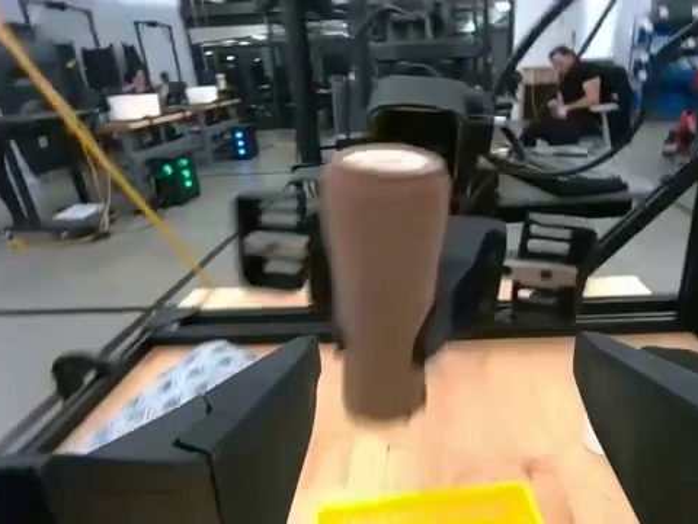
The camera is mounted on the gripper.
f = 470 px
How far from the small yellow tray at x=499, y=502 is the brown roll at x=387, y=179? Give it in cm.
approx. 28.1 cm
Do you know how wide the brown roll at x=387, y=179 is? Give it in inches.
approx. 1.4 in
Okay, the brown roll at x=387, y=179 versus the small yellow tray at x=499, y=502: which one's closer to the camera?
the brown roll
